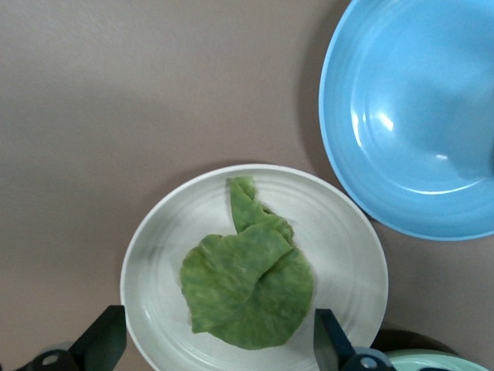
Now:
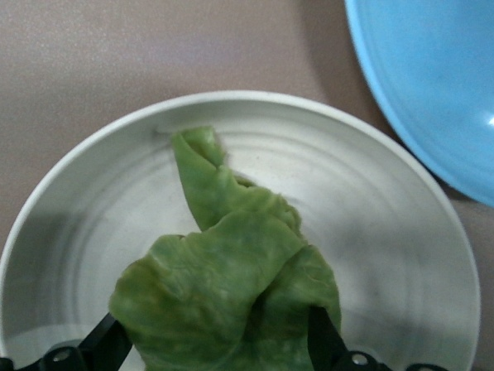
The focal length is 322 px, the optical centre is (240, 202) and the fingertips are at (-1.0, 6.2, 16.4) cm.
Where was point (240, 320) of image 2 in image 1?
[251, 285]
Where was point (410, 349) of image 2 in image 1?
[354, 310]
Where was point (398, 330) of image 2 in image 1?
[347, 299]
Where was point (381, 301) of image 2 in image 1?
[337, 281]
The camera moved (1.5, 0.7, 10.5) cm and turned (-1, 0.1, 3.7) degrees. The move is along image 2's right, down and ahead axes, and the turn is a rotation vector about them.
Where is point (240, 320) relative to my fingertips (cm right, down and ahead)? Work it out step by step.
Match in image 1: (251, 285)
Lens distortion: small
Corrected for the turn = (251, 285) rotated by (1, -0.1, -3.7) degrees = (256, 278)
Disparity in y = 278 − 320 = -42 px
Pixels from centre = 278 − 202 = 76 px
Depth = (focal length × move down − pixels from centre × move ahead) ÷ disparity = (322 × 0.7 − 76 × 10.5) ÷ (-42) = (225.4 − 798) ÷ (-42) = -572.6 ÷ (-42) = 13.6 cm
Right of the camera = (x − centre x) × depth ÷ focal length = (240 − 240) × 13.6 ÷ 322 = 0.0 cm
Down from the camera = (y − centre y) × depth ÷ focal length = (320 − 202) × 13.6 ÷ 322 = 5.0 cm
From the fingertips = (right, down, depth) − fingertips = (0.0, 5.0, 13.6) − (-1.0, 6.2, 16.4) = (1.0, -1.2, -2.8) cm
Would the fingertips close on that exact spot? maybe
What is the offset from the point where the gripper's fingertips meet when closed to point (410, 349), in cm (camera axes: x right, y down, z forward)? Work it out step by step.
Match in image 1: (354, 310)
Lens distortion: small
Corrected for the turn = (354, 310) rotated by (1, -0.1, -3.7) degrees = (359, 296)
Disparity in y = 296 − 349 = -53 px
Pixels from centre = 296 − 202 = 94 px
Depth = (focal length × move down − pixels from centre × move ahead) ÷ disparity = (322 × 0.7 − 94 × 10.5) ÷ (-53) = (225.4 − 987) ÷ (-53) = -761.6 ÷ (-53) = 14.4 cm
Right of the camera = (x − centre x) × depth ÷ focal length = (410 − 240) × 14.4 ÷ 322 = 7.6 cm
Down from the camera = (y − centre y) × depth ÷ focal length = (349 − 202) × 14.4 ÷ 322 = 6.6 cm
From the fingertips = (right, down, depth) − fingertips = (7.6, 6.6, 14.4) − (-1.0, 6.2, 16.4) = (8.6, 0.4, -2.0) cm
Would the fingertips close on that exact spot? no
